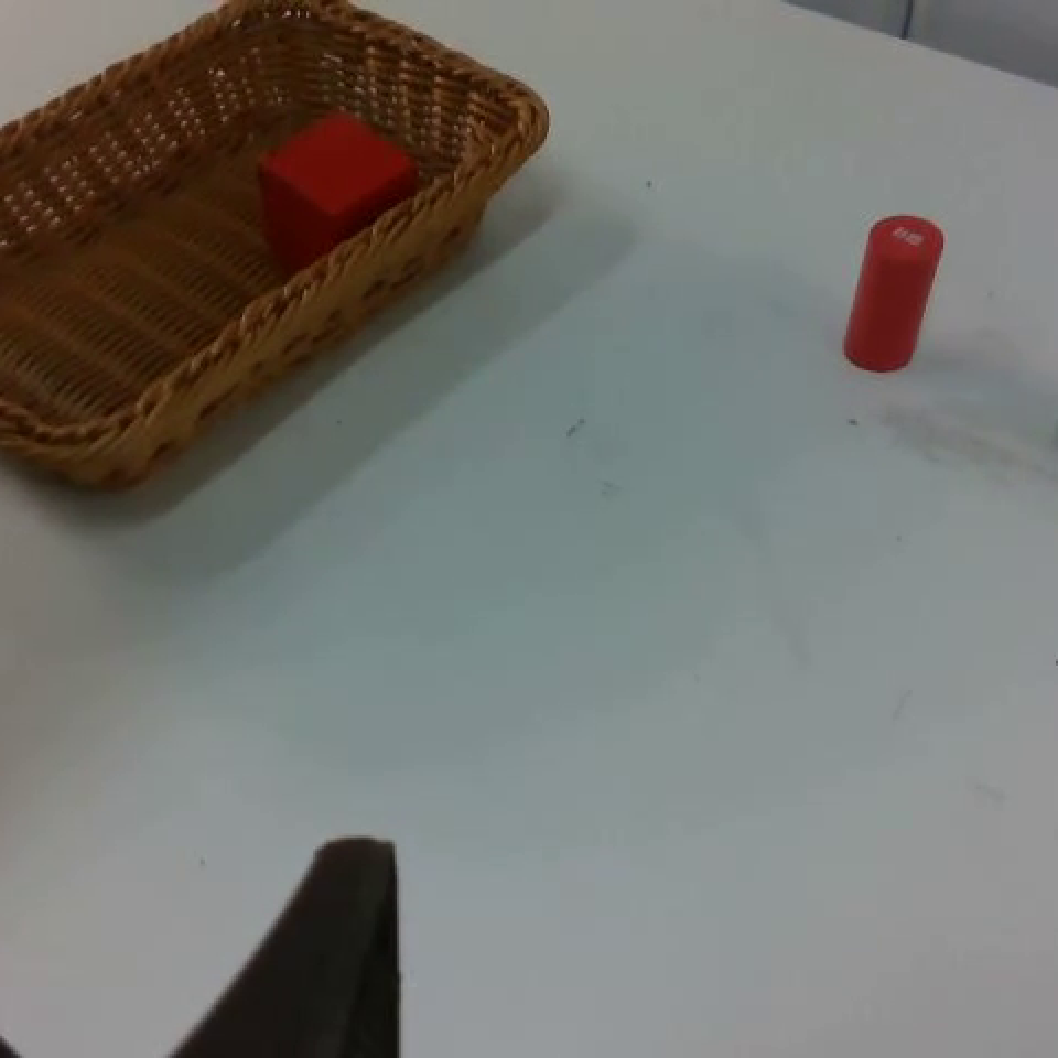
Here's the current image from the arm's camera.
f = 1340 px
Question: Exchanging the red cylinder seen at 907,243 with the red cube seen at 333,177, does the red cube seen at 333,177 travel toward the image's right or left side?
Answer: right

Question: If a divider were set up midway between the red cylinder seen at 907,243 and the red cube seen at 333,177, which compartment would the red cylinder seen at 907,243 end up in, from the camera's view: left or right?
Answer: right

